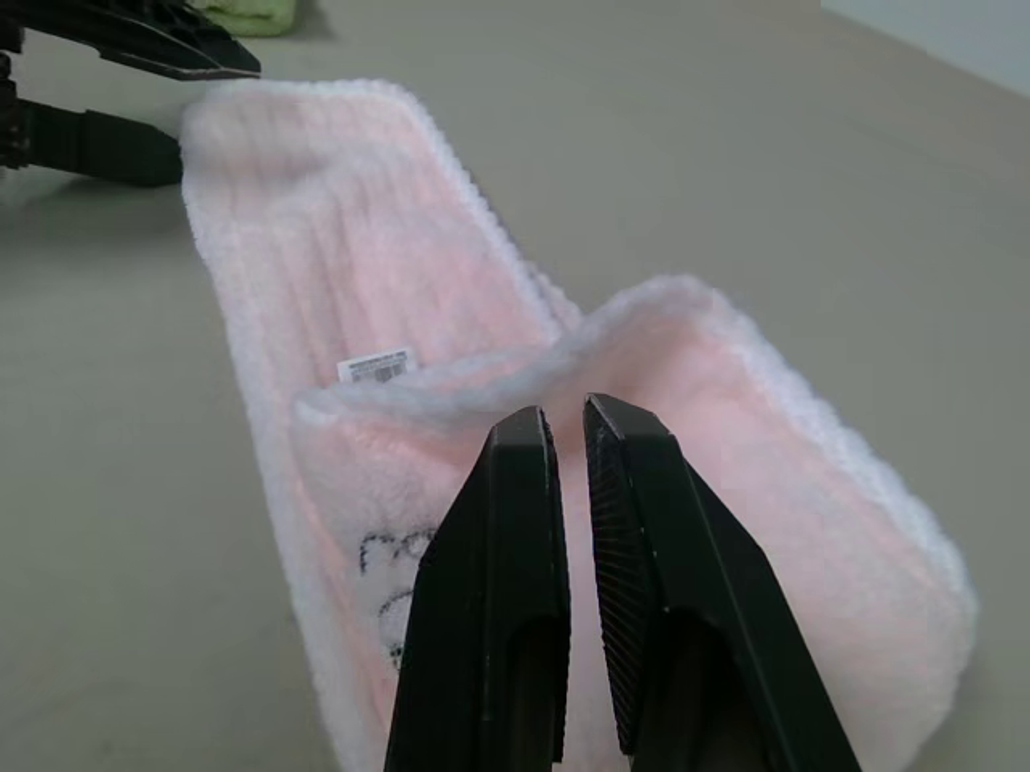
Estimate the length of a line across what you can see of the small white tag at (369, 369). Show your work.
Physical size ≈ 2.3 cm
Edge pixels: (338, 375), (413, 362)
Size in the image = √((413 - 338)² + (375 - 362)²) = 76 px
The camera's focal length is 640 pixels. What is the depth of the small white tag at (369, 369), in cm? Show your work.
Depth = focal length · physical size / size in the image = 640 · 2.3 / 76 = 19.4 cm
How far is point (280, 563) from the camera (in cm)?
15.7
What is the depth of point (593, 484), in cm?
8.6
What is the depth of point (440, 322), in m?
0.212
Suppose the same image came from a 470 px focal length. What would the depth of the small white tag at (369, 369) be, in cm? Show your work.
Depth = focal length · physical size / size in the image = 470 · 2.3 / 76 = 14.2 cm
